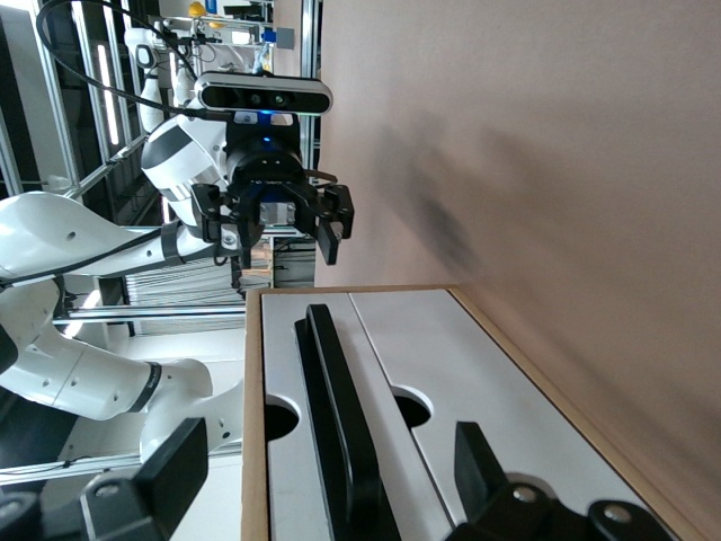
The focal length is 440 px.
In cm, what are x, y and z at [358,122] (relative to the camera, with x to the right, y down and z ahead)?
(-0.9, -28.4, 82.5)

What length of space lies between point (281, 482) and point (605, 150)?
250 mm

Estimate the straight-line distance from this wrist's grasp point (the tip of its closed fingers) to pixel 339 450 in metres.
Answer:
0.054

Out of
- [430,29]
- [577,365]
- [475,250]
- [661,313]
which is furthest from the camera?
[430,29]

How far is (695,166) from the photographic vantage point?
0.653 feet

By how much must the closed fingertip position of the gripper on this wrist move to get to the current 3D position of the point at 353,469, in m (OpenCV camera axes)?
(0.007, 0.021, 0.014)

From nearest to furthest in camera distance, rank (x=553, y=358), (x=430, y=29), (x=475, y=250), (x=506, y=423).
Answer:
(x=506, y=423) → (x=553, y=358) → (x=475, y=250) → (x=430, y=29)

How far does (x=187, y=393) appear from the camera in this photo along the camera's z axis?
77.8 cm

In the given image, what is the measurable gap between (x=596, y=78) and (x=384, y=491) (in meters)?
0.257

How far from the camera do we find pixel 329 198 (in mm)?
390

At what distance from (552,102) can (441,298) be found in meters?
0.191

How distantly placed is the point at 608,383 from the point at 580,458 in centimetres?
4.8

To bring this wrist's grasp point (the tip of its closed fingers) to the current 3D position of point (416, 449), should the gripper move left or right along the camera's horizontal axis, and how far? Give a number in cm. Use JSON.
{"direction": "right", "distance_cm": 3.9}

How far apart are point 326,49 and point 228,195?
3.074 ft

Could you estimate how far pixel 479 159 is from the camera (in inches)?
15.44

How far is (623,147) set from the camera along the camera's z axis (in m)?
0.238

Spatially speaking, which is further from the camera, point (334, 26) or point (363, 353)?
point (334, 26)

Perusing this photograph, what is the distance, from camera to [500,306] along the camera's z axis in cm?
36.3

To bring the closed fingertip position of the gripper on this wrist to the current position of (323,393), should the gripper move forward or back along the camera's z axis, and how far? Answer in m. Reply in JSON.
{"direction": "forward", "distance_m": 0.084}

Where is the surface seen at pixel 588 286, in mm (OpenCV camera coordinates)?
(138, 9, 266)

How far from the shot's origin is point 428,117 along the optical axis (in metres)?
0.503

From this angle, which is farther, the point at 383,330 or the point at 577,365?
the point at 383,330

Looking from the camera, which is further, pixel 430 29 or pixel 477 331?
pixel 430 29

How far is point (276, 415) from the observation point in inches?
9.88

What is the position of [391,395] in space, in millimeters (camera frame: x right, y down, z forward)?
(17, 76, 271)

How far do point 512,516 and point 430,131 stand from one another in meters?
0.455

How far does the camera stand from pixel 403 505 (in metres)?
0.197
